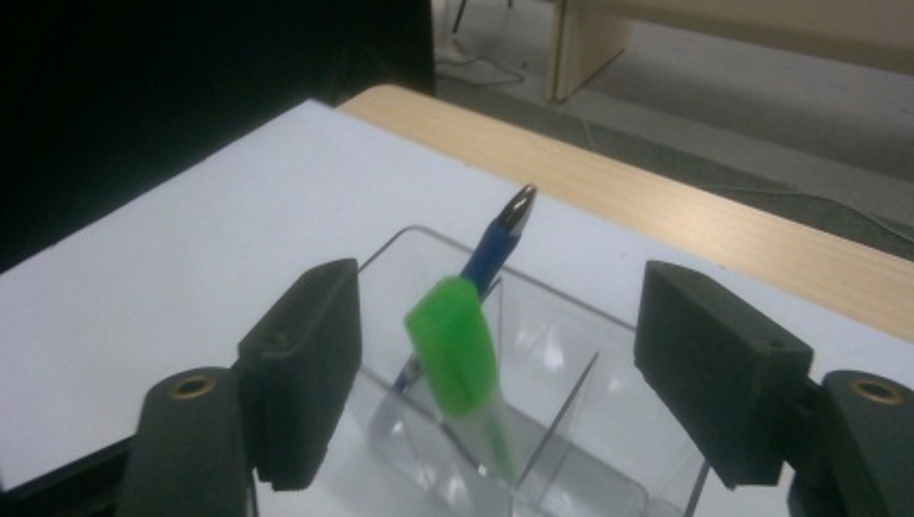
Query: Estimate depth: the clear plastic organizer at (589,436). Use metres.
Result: 0.207 m, roughly.
